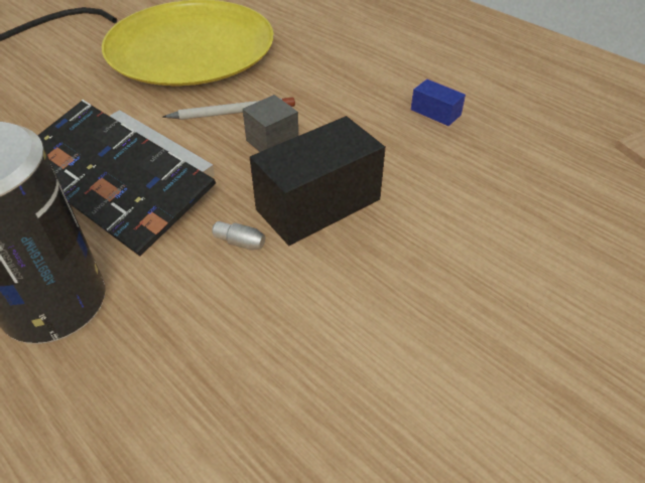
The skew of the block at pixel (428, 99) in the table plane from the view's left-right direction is 39 deg.
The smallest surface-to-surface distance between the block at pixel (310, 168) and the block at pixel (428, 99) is 4.1 in.
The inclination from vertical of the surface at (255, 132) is 0 deg.
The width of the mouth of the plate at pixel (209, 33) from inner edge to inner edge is 6.6 in.
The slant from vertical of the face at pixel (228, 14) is 67 deg.
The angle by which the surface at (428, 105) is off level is 90 deg.
